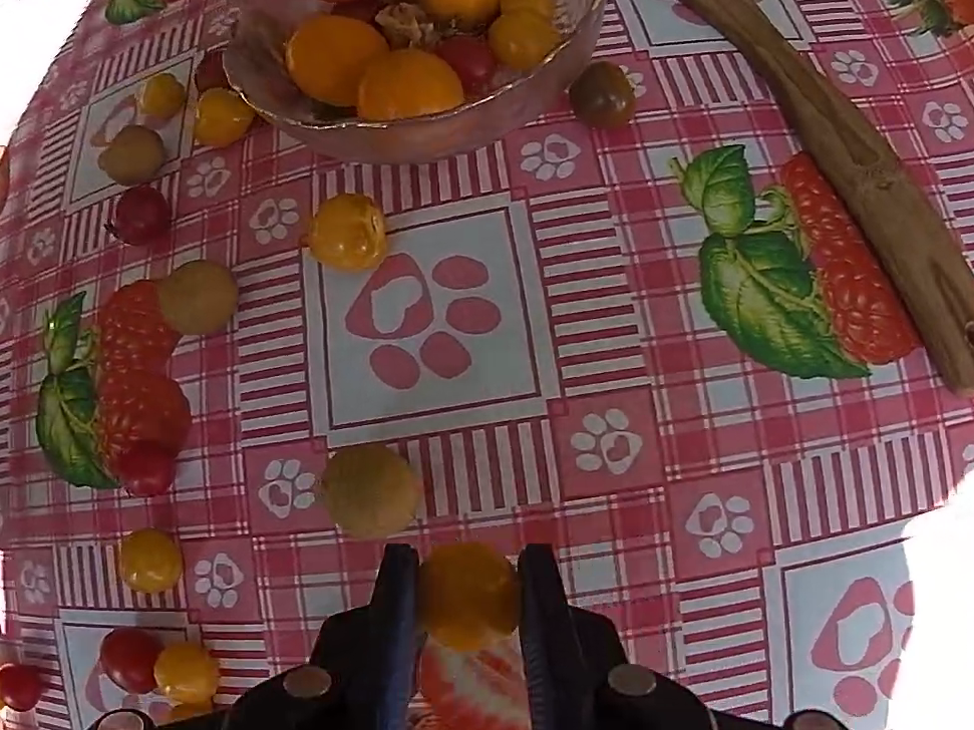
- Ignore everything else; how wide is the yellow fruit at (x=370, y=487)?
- 0.027 meters
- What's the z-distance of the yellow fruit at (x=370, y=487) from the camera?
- 0.162 meters
